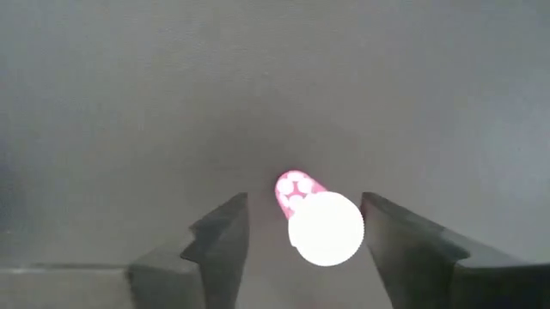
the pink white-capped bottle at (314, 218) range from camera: 10 centimeters
